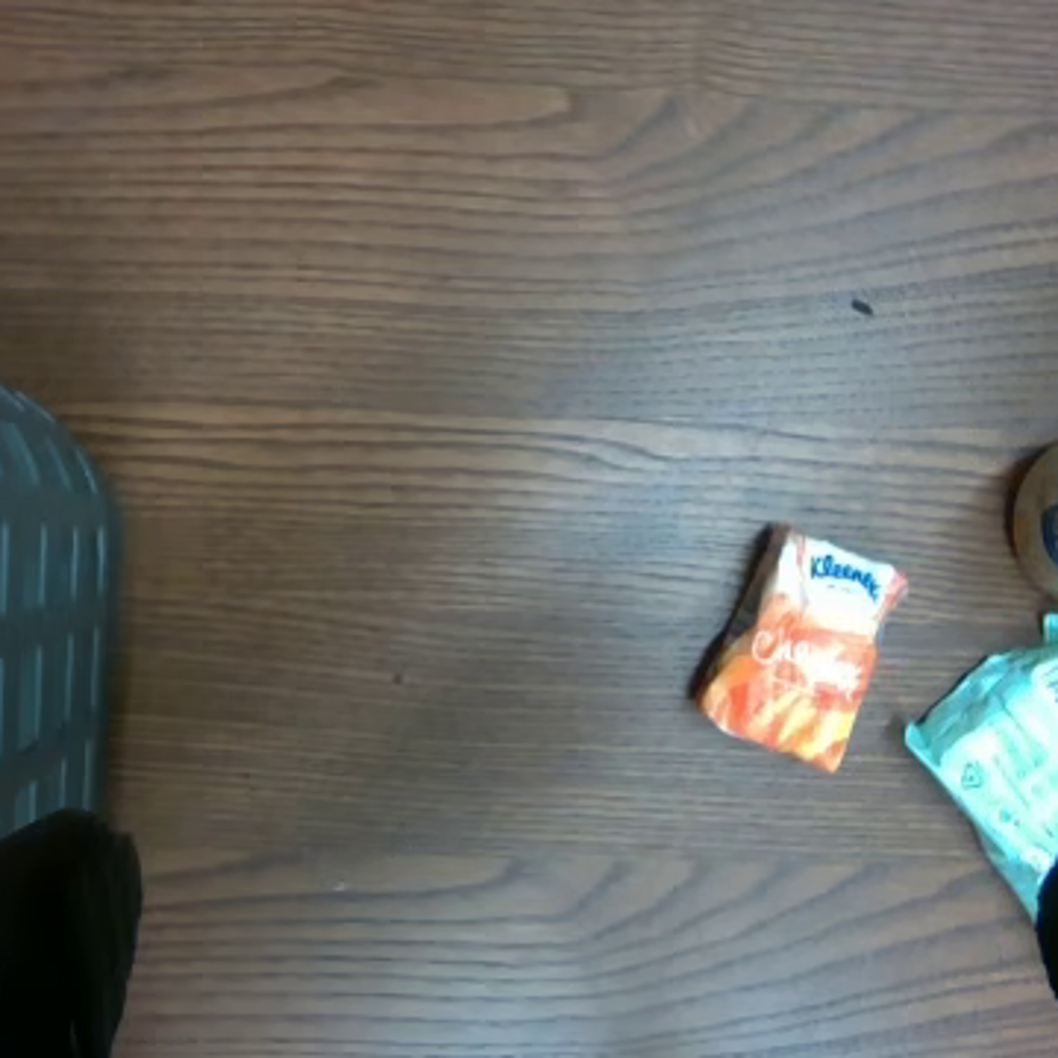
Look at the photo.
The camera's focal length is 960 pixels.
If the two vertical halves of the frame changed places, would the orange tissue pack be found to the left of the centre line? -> yes
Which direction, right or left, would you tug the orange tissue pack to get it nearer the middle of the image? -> left
